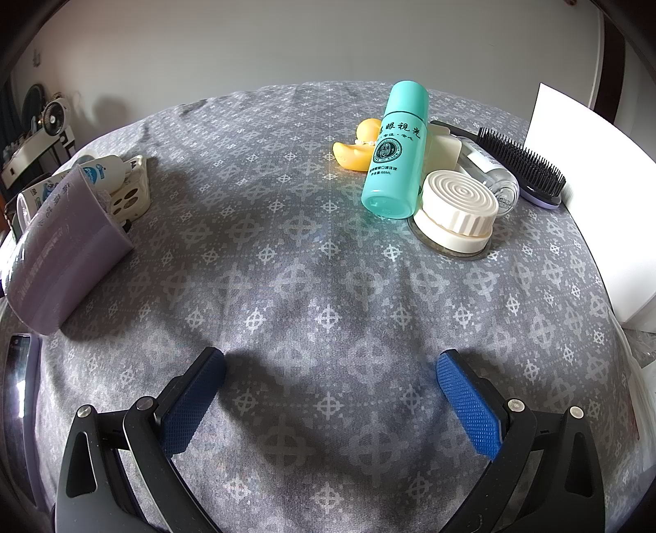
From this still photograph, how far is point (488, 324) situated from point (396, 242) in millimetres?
83

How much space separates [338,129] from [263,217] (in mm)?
168

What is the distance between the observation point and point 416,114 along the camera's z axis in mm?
154

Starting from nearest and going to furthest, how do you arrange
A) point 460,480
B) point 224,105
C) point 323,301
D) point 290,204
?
point 460,480
point 323,301
point 290,204
point 224,105

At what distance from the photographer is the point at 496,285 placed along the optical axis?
144mm

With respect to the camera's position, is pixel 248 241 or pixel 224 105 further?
pixel 224 105

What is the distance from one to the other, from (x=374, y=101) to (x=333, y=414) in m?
0.41

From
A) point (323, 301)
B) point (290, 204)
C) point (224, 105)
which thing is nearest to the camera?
point (323, 301)

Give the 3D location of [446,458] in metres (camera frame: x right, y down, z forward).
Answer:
(0.057, 0.084, 0.090)

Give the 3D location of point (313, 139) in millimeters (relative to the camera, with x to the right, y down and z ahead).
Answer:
(-17, -163, 254)

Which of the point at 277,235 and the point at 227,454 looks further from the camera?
the point at 277,235

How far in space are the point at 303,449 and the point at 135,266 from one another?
0.636 feet

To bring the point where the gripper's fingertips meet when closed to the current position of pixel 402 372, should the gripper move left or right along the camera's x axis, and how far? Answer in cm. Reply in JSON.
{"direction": "right", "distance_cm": 3.7}

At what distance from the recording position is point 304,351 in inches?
5.08

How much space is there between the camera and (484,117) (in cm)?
30.8

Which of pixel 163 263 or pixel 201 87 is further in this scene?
pixel 201 87

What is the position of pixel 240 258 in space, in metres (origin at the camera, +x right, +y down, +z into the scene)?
(-0.061, -0.017, 0.167)

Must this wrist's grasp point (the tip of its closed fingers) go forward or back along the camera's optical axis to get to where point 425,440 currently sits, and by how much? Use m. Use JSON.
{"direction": "back", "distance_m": 0.032}

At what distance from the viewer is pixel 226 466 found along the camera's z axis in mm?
93

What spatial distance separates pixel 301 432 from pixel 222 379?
4.8 cm

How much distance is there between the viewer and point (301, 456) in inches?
3.83

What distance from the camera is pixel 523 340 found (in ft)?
0.39

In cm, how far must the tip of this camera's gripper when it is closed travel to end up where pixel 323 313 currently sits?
2.3

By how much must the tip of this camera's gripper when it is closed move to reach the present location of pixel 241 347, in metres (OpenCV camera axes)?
(-0.049, -0.001, 0.002)

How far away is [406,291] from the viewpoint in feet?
0.48

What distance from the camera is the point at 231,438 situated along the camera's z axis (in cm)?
10.2

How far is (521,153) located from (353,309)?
0.27 m
